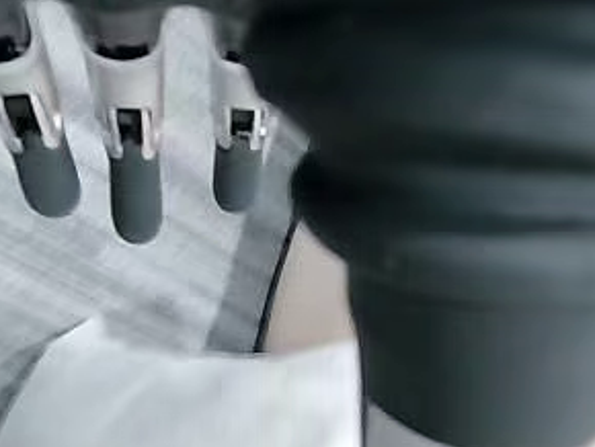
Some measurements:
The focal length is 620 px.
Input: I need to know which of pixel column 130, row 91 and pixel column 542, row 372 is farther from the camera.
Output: Pixel column 130, row 91
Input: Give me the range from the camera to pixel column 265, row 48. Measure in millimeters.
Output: 68 mm
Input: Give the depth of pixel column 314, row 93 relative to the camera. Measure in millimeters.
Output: 64 mm
